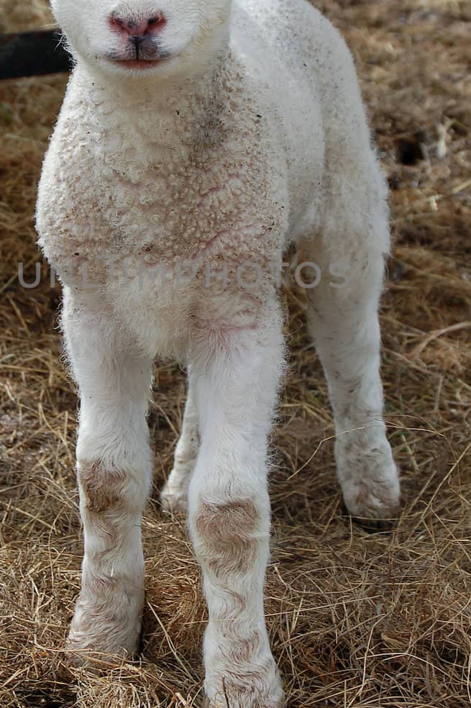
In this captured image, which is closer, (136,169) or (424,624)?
(136,169)

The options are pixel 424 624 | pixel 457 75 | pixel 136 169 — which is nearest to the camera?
pixel 136 169

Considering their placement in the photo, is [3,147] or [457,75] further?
[457,75]

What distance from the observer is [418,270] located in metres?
4.60

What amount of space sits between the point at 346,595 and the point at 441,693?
0.37 metres

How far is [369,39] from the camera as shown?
639cm

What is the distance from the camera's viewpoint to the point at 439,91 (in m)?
6.00

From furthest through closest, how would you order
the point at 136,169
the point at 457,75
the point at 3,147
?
the point at 457,75
the point at 3,147
the point at 136,169

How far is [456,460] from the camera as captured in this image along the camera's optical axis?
12.0 feet

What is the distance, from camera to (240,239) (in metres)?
2.48

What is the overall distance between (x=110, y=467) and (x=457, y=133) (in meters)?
3.61

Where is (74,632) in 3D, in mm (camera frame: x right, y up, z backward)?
(-409, -704, -2837)

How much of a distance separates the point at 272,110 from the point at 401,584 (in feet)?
4.32

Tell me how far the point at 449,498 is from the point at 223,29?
176cm

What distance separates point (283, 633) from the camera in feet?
9.47

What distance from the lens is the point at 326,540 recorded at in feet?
10.9

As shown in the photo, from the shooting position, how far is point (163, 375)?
4111 millimetres

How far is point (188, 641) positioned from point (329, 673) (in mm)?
368

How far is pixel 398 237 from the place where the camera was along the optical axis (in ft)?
16.0

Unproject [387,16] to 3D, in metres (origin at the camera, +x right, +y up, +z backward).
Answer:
(0.95, 2.09, -6.76)

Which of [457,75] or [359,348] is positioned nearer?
[359,348]

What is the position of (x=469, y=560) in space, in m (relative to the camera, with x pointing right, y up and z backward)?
(0.65, -0.57, -3.17)

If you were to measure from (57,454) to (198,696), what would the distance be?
1.11 m
